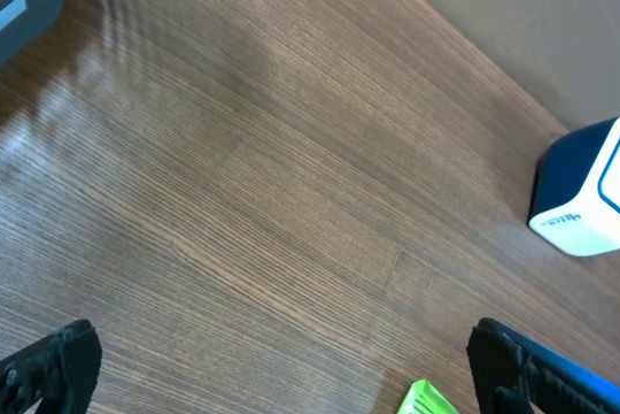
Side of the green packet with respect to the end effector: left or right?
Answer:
right
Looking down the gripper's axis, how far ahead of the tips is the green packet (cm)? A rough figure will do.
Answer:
11 centimeters
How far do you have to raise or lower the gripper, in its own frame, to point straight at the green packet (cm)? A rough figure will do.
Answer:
down: 17 centimeters
